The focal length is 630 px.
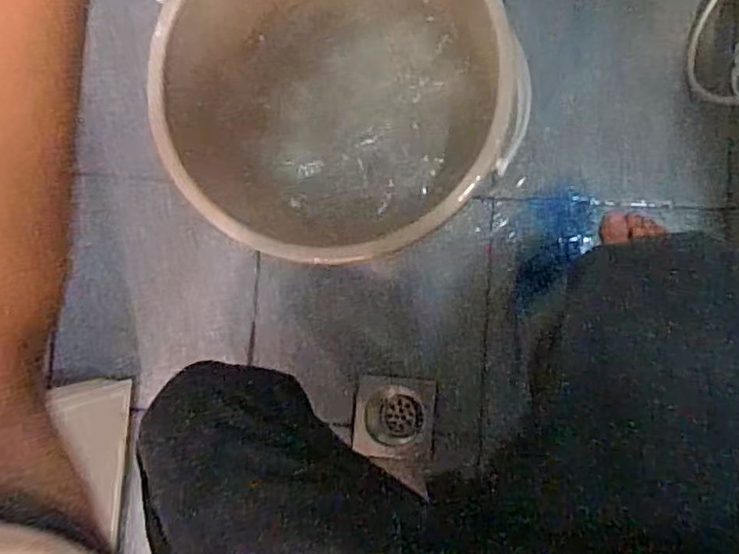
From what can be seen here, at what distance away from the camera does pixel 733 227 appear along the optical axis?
2.156 ft

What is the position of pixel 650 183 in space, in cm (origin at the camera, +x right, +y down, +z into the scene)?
(34.4, -11.4, 73.1)

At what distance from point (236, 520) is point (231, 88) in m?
0.379

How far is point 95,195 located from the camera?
80.1cm

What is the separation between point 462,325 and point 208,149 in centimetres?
37.5

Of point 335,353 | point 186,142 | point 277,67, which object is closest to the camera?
point 186,142

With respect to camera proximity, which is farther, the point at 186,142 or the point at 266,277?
the point at 266,277

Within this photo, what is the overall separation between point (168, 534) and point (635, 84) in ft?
2.242

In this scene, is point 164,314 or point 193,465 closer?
point 193,465

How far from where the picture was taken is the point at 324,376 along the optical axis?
0.809 metres

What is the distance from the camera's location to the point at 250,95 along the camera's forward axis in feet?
2.036

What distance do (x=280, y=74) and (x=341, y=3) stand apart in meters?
0.096

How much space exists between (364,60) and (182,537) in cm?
48.6

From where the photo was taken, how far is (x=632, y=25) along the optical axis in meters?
0.728

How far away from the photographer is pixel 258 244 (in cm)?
52.7

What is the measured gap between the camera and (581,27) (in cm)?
73.8

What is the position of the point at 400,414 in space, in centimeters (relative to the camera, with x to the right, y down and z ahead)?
(4.1, 17.1, 79.9)

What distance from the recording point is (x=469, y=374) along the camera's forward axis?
30.75 inches

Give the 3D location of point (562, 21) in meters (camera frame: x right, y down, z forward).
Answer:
(0.238, -0.316, 0.738)

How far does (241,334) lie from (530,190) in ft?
1.328

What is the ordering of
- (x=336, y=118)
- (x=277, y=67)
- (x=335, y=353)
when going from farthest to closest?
(x=335, y=353) > (x=336, y=118) > (x=277, y=67)

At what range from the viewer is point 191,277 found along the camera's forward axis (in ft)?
2.729
